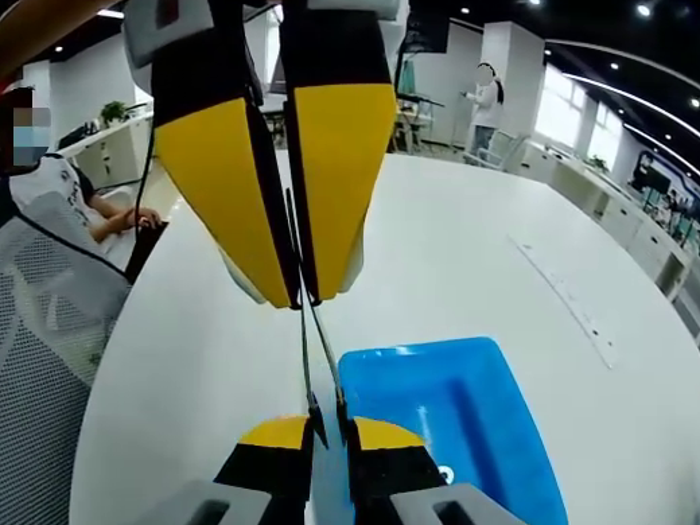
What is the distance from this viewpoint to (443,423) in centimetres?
18.4

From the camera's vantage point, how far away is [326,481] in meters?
0.144

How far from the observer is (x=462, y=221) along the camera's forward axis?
1.565 feet

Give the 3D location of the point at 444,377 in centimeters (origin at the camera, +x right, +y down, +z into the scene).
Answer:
(7.8, 9.1, 20.9)

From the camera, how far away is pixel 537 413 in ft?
0.627

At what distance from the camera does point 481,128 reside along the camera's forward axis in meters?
3.327

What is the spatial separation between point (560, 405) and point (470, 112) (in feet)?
15.579

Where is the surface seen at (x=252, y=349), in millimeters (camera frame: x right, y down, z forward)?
(-83, 73, 225)

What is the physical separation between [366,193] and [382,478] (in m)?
0.072

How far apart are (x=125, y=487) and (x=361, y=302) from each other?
0.900ft

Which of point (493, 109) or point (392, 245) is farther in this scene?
point (493, 109)

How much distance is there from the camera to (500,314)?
294 mm

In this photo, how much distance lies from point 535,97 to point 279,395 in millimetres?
4877

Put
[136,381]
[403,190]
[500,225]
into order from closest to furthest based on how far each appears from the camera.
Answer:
[136,381] < [500,225] < [403,190]

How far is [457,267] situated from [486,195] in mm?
365

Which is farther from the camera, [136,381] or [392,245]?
[392,245]

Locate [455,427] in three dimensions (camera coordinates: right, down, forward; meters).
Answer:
(0.083, 0.124, 0.181)

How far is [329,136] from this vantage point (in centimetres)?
5.3

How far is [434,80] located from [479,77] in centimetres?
72.2

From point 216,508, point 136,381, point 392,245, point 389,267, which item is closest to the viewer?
point 216,508

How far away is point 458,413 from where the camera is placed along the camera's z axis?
19.1 cm

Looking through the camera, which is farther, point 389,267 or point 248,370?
point 389,267

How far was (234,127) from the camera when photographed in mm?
49
